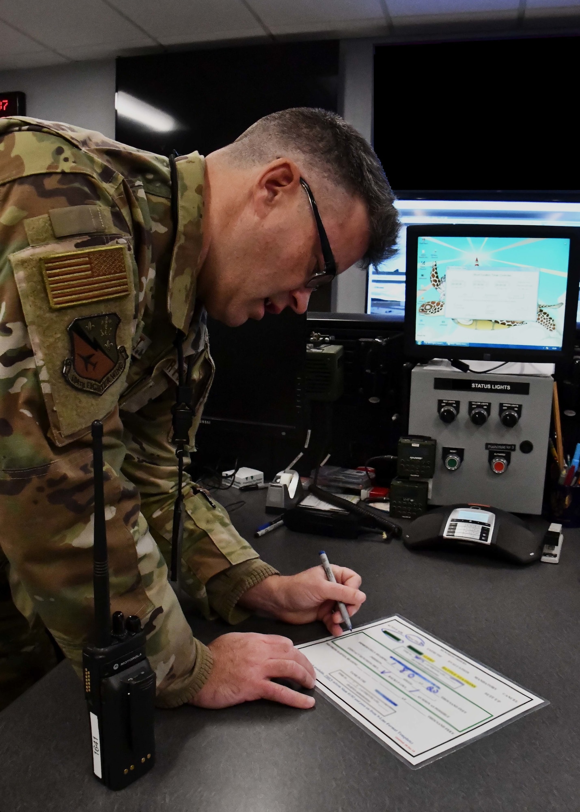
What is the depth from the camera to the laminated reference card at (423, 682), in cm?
82.6
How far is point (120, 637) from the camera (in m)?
0.64
